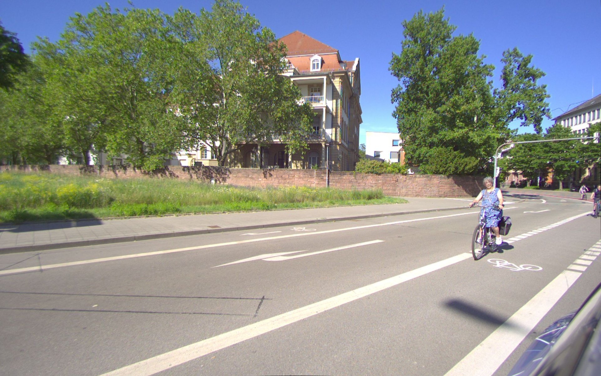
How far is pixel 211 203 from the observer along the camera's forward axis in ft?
47.0

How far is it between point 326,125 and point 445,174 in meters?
16.9

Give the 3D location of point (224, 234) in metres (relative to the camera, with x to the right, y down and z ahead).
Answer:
(-2.06, 1.39, 8.93)

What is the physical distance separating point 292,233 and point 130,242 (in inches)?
170

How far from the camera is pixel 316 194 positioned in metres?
18.8

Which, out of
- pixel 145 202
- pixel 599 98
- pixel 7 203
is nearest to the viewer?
pixel 7 203

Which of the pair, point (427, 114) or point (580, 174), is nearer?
point (427, 114)

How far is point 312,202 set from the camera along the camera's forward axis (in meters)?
17.2

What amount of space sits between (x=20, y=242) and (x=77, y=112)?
1298 inches

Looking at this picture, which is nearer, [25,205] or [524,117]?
[25,205]

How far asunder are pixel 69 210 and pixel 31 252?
3898 mm

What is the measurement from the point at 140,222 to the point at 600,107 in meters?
97.6

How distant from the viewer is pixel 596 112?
71985 mm

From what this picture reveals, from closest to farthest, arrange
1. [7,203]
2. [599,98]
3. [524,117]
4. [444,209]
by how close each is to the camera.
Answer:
[7,203], [444,209], [524,117], [599,98]

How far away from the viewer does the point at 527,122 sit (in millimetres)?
31569

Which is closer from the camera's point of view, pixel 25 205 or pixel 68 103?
pixel 25 205

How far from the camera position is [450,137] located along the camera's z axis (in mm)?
31960

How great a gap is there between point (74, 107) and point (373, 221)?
36634 mm

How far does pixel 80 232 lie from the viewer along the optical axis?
8035 millimetres

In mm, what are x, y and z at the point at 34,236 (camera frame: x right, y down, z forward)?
(-6256, 1188, 7433)

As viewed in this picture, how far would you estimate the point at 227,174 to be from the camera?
32358 millimetres

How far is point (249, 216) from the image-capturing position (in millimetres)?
12026

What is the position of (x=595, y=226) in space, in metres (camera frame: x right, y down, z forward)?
(11.46, 1.55, 11.89)
